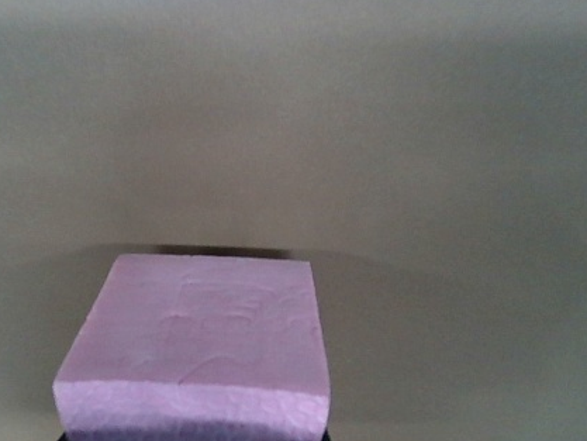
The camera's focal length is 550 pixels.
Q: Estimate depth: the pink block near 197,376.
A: Approximately 11.4 cm.
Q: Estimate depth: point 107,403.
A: Approximately 11.2 cm.
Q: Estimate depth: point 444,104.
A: Approximately 16.2 cm.
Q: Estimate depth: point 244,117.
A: Approximately 15.9 cm.
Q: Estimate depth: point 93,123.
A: Approximately 15.7 cm.
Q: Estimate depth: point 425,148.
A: Approximately 16.8 cm.
